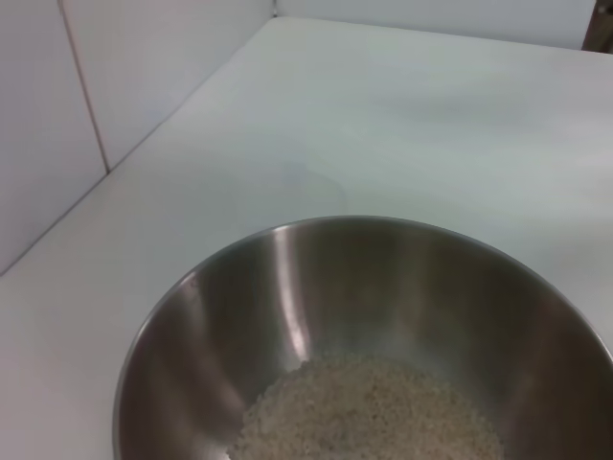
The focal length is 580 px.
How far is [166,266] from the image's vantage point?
44.4 centimetres

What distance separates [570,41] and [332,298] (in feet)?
1.758

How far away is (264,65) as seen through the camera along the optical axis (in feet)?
2.292

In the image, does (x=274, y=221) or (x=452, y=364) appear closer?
(x=452, y=364)

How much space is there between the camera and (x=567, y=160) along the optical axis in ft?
1.763

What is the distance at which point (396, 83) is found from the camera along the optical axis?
0.658m

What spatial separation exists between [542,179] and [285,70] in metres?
0.321

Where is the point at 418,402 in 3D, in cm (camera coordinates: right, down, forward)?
(7.0, 10.1, 34.8)

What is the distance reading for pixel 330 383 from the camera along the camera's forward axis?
14.12 inches

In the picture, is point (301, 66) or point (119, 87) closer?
point (119, 87)

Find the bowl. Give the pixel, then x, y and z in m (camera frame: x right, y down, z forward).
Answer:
(363, 325), at (0.041, 0.060, 0.376)

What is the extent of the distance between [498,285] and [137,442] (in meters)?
0.212

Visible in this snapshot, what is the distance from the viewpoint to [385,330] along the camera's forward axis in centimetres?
37.4

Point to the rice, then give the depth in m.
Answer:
[369,412], 0.344 m

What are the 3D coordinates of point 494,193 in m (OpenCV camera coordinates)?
(0.167, -0.034, 0.504)

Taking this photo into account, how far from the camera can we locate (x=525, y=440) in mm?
316

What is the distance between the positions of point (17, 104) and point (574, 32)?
621 mm

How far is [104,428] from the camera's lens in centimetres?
34.5

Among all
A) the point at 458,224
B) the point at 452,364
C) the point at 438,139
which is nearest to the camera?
the point at 452,364
